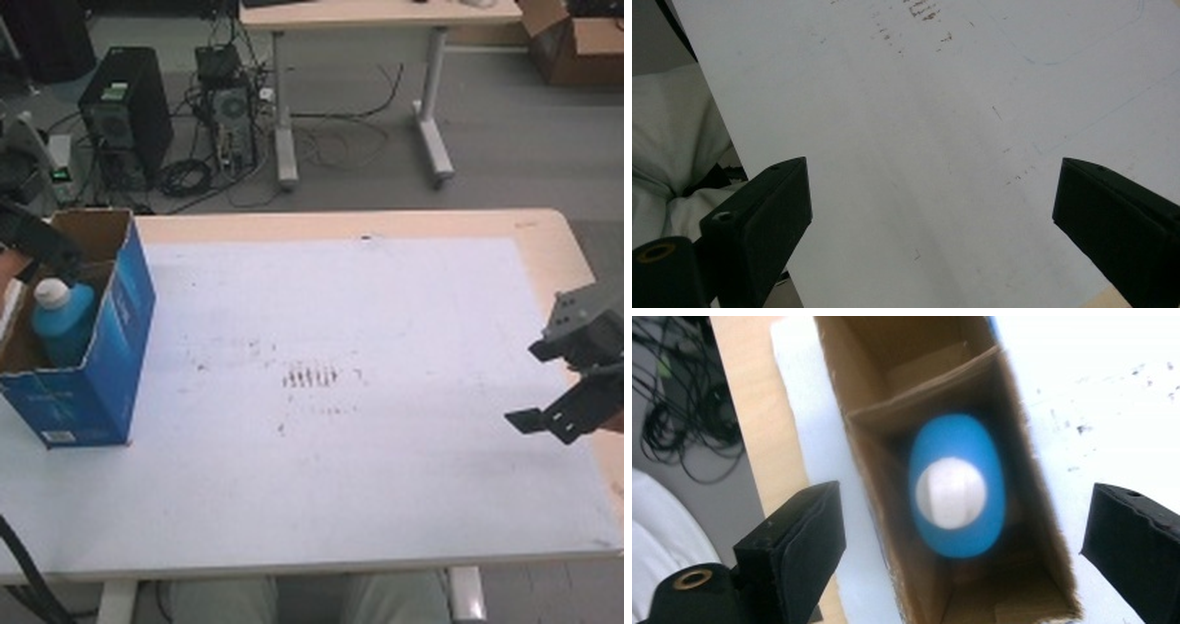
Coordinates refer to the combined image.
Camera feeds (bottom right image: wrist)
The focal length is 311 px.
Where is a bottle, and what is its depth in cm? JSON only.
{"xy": [956, 494], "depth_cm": 13.3}
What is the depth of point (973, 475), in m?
0.135
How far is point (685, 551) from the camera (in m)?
1.066
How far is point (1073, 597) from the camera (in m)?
0.160
